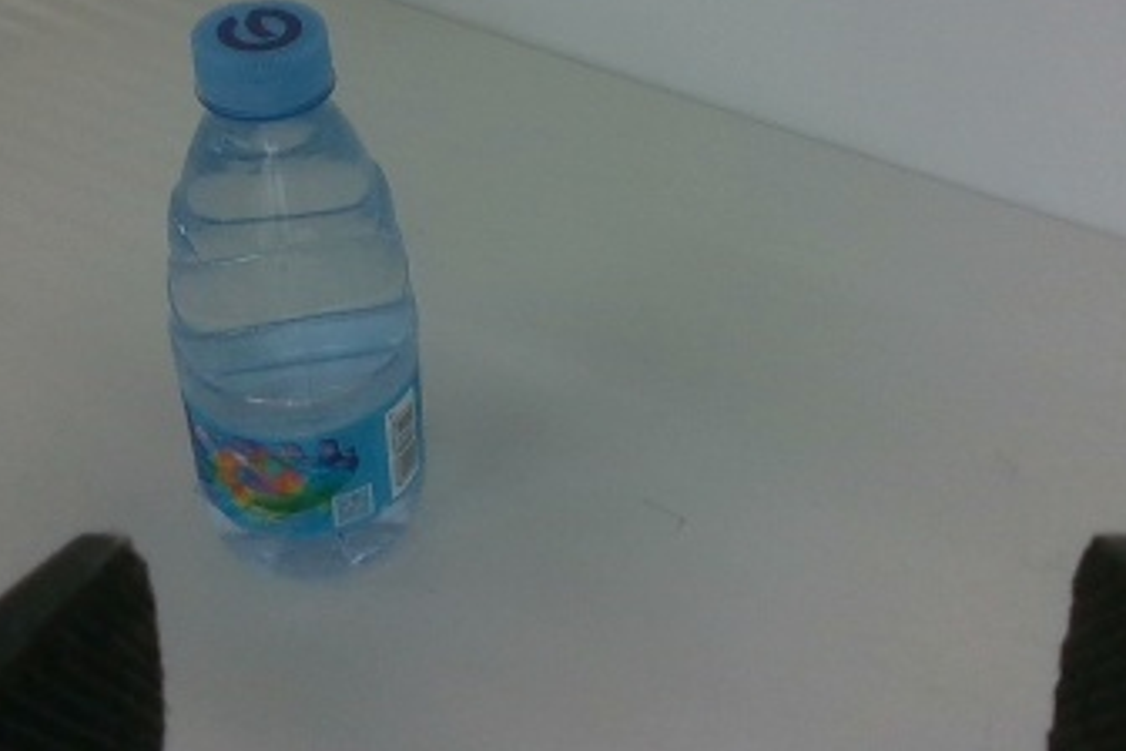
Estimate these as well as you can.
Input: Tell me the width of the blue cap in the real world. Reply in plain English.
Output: The real width of the blue cap is roughly 1.2 inches.
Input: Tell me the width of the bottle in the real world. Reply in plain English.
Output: The real width of the bottle is roughly 2.3 inches.
